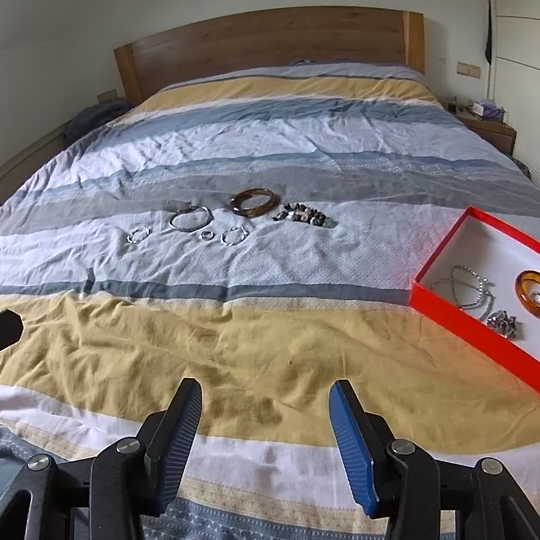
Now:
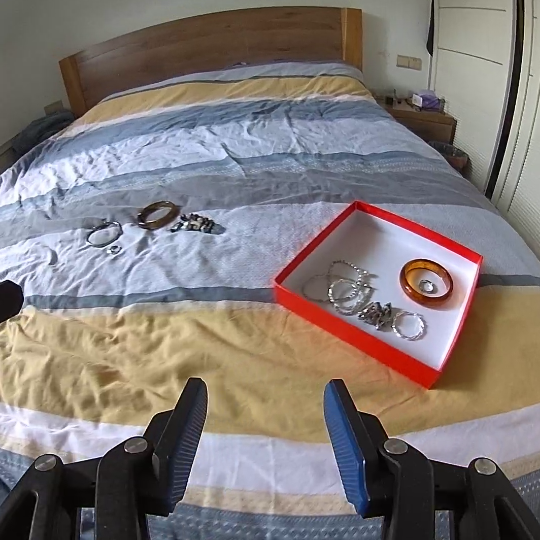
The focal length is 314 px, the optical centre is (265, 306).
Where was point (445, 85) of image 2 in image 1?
[504, 95]
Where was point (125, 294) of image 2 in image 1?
[229, 285]
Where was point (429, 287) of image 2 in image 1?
[539, 299]
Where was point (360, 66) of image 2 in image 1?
[422, 71]
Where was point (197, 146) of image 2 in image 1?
[279, 138]
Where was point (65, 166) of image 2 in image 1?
[129, 150]
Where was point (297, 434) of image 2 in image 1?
[445, 446]
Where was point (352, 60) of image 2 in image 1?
[415, 65]
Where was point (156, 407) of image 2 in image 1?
[286, 419]
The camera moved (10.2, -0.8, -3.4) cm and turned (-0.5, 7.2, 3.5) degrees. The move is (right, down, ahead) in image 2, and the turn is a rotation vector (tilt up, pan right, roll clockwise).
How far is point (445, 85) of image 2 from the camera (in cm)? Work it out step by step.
Same point in image 1: (504, 95)
Lens distortion: too large to triangulate
Depth by eye ≈ 128.1 cm
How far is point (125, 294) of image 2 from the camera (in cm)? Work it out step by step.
Same point in image 1: (229, 285)
Lens distortion: too large to triangulate
Depth by eye ≈ 40.1 cm
